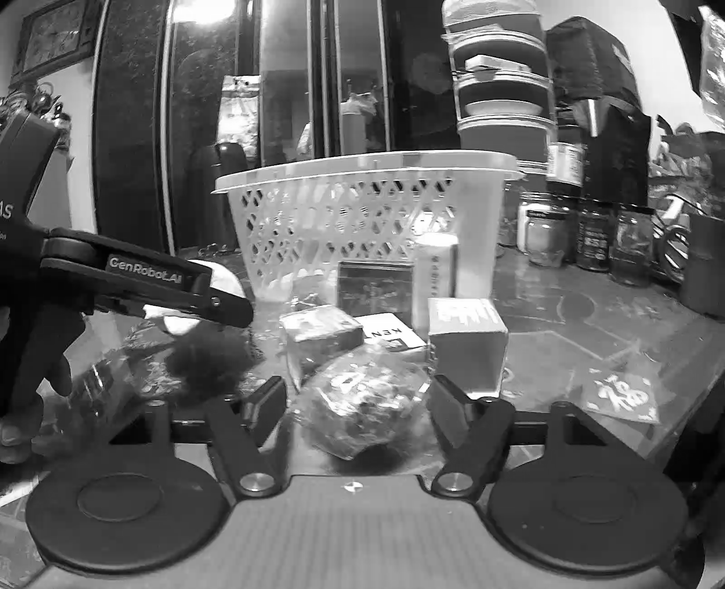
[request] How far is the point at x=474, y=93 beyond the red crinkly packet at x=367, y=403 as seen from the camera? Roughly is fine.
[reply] 0.49 m
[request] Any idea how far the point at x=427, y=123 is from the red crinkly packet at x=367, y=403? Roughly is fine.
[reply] 1.51 m
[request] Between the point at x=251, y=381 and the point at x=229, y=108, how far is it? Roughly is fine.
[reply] 1.19 m
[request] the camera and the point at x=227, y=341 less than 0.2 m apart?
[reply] no
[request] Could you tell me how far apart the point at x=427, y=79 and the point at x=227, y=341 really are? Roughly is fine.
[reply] 1.50 m
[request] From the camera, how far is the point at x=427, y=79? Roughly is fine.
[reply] 1.26 m
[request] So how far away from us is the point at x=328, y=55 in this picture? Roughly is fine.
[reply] 1.12 m
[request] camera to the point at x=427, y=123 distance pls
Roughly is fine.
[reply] 1.33 m
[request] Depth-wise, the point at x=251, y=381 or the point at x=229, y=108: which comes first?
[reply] the point at x=251, y=381
